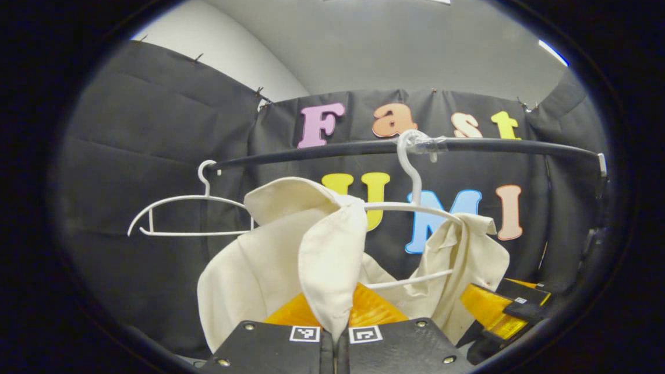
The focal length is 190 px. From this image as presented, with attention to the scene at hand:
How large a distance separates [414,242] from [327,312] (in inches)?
23.66

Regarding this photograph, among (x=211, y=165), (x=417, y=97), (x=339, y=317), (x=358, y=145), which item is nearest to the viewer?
(x=339, y=317)

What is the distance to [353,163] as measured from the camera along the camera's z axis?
74.4 cm

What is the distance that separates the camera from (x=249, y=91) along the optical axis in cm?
104.5

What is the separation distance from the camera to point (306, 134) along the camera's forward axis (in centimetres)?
90.5

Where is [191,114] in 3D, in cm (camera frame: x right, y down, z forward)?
(-68.9, -40.3, 65.3)

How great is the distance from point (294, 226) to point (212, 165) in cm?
39.4

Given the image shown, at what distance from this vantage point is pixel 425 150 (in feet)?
0.66

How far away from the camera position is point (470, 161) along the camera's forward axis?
673 millimetres

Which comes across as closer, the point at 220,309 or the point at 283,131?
the point at 220,309

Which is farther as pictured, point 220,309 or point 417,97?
point 417,97

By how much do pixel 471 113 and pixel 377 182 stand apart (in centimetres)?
73.0

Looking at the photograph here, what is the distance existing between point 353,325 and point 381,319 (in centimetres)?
1.7

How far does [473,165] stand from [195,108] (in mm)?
1370

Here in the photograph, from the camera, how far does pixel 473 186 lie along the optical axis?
659 mm

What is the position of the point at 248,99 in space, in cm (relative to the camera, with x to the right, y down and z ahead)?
(-56.9, -66.8, 104.0)

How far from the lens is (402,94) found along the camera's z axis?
2.690ft

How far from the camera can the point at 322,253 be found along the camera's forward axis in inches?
4.66

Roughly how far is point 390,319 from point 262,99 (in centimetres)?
149.6

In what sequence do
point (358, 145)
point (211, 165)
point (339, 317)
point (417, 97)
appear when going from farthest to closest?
point (417, 97)
point (211, 165)
point (358, 145)
point (339, 317)

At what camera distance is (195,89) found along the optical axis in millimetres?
642

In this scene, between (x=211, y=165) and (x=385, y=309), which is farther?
(x=211, y=165)

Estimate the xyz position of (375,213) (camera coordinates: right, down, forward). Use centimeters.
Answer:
(15.8, 10.9, 65.7)
